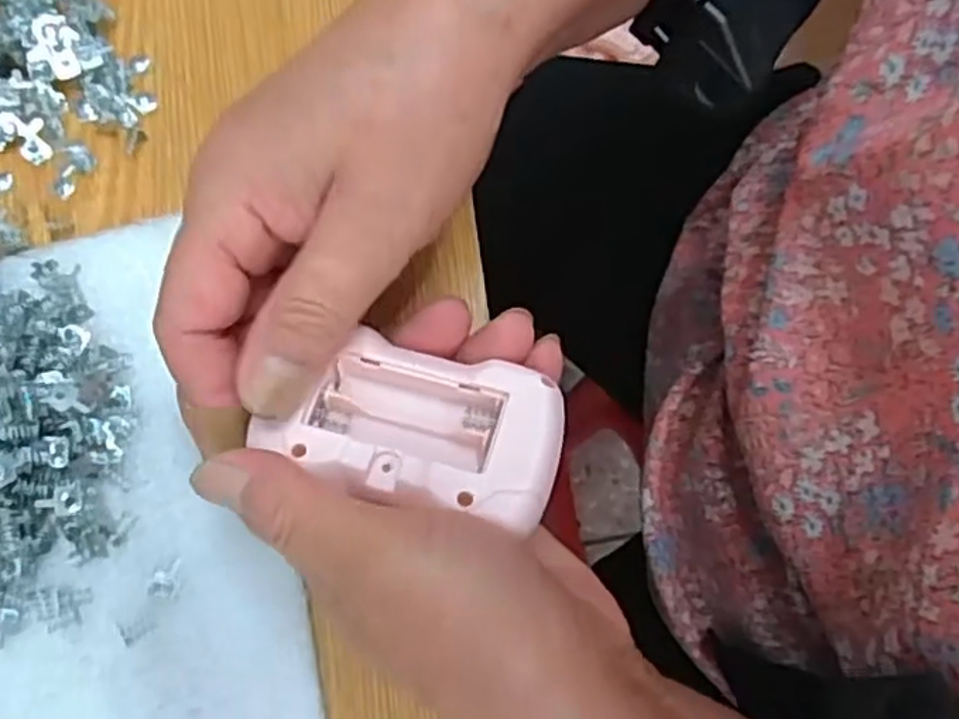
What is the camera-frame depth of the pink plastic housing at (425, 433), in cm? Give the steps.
Opposite edges: (249, 423), (549, 503)
Real size across the view ≈ 8.8 cm
Apparent size = sqrt((549 - 249)^2 + (503 - 423)^2) = 310 px
Focal length ≈ 840 px
Distance from the camera = focal length * real size / apparent size = 840 * 8.8 / 310 = 23.8 cm
